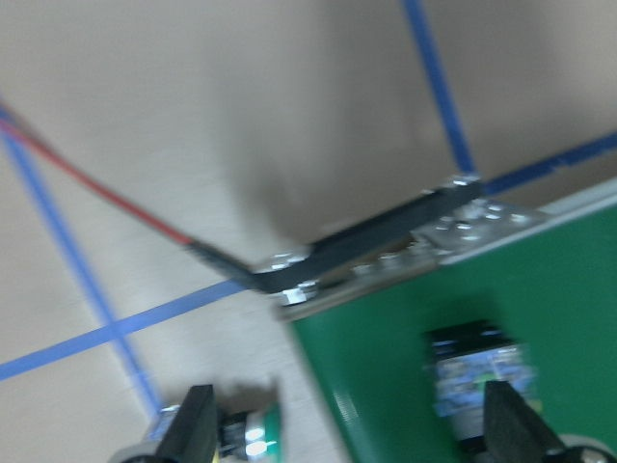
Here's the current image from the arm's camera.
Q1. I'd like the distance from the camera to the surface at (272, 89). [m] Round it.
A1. around 0.26 meters

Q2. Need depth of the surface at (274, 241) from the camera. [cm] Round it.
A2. around 28 centimeters

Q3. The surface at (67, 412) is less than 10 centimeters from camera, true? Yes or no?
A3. no

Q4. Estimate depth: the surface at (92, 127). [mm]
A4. around 259 millimeters

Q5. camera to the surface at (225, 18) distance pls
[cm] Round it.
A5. around 25 centimeters

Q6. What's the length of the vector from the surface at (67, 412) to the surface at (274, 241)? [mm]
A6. around 179 millimeters

